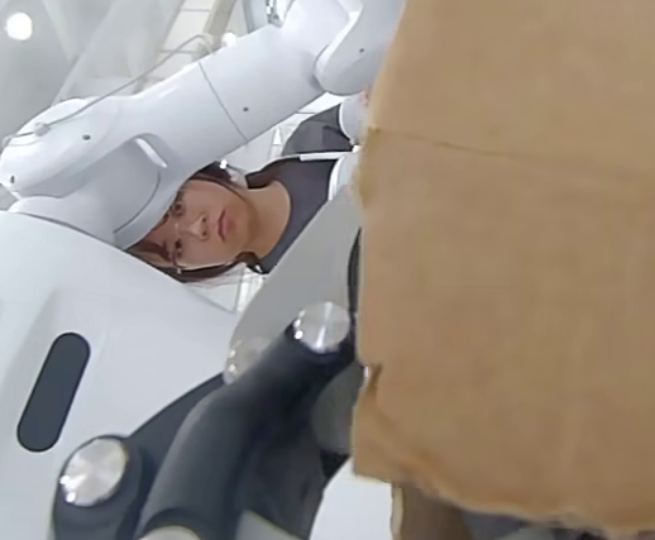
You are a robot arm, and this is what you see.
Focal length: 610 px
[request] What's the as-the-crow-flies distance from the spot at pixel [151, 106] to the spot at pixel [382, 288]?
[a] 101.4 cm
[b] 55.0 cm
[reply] b
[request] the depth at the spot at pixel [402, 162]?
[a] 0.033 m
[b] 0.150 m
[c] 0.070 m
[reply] c
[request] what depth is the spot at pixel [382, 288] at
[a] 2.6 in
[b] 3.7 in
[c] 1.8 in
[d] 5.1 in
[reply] a
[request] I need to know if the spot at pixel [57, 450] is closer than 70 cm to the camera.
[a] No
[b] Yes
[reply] b
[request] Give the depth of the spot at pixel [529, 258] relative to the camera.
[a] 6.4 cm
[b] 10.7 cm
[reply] a
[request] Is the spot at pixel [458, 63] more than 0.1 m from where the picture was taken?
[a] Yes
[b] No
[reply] b
